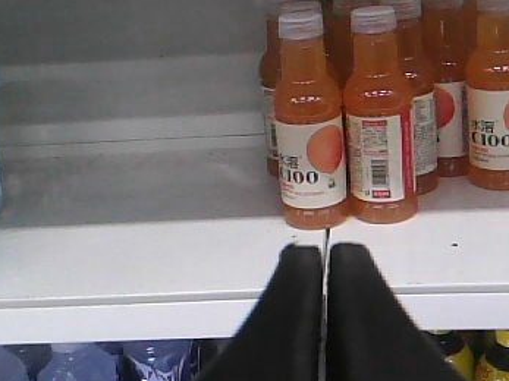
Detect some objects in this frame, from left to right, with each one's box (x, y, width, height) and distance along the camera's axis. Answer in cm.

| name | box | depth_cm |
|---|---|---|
| orange sauce bottle | [274, 9, 75, 221] | 64.6 |
| orange sauce bottle | [345, 6, 73, 218] | 64.2 |

